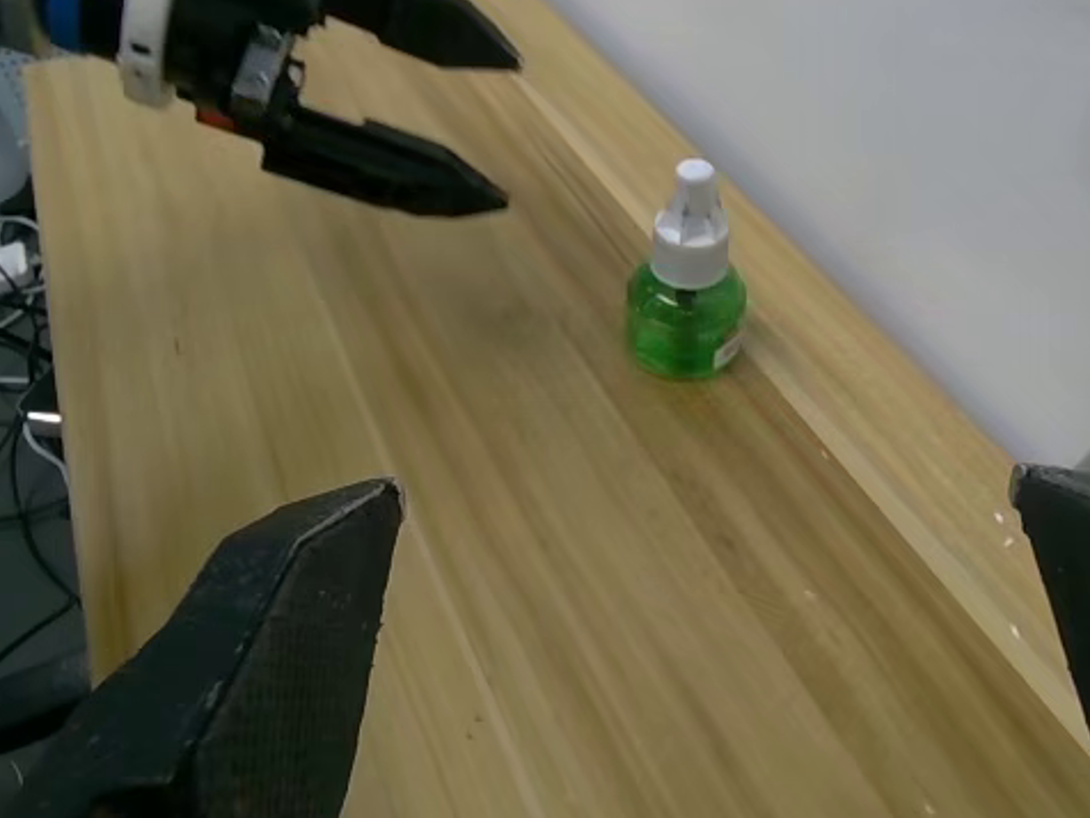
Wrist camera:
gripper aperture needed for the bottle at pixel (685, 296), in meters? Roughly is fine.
It measures about 0.04 meters.
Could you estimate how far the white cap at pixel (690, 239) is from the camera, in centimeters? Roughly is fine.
The depth is 32 centimeters.
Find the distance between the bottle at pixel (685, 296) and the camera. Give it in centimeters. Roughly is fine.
Looks like 34 centimeters.
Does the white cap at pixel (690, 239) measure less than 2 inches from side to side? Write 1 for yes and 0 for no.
1
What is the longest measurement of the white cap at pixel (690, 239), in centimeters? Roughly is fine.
About 5 centimeters, I think.
